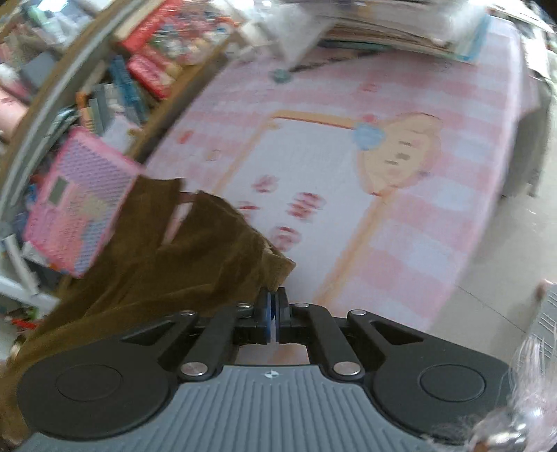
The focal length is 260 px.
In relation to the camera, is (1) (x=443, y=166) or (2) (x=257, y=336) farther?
(1) (x=443, y=166)

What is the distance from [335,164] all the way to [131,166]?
0.474 metres

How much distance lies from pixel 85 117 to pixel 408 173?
26.26 inches

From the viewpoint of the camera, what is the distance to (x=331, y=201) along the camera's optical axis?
0.226m

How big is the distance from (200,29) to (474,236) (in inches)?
27.12

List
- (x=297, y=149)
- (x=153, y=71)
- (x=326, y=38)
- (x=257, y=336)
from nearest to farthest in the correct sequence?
(x=257, y=336)
(x=297, y=149)
(x=326, y=38)
(x=153, y=71)

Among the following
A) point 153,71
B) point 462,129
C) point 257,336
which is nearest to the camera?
point 257,336

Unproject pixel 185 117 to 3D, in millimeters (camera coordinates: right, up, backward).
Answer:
(-187, 254, -519)

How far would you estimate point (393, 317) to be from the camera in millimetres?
159

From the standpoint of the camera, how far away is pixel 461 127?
0.173 m

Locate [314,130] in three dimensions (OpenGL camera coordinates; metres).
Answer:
(0.051, 0.114, -0.274)

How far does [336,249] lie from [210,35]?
63.9 cm

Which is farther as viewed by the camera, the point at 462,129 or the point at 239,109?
the point at 239,109

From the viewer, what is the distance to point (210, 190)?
0.339 meters

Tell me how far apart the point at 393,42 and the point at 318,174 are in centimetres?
21.4

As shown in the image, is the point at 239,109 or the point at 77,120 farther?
the point at 77,120

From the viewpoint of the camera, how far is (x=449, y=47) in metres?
0.178

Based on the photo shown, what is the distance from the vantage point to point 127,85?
494 mm

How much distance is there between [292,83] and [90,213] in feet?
1.657

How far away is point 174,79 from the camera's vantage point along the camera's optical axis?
23.40 inches

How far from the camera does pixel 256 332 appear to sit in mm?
91

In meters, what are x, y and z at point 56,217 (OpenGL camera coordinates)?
(-0.502, 0.034, -0.462)

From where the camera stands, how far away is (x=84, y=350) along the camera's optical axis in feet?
0.175
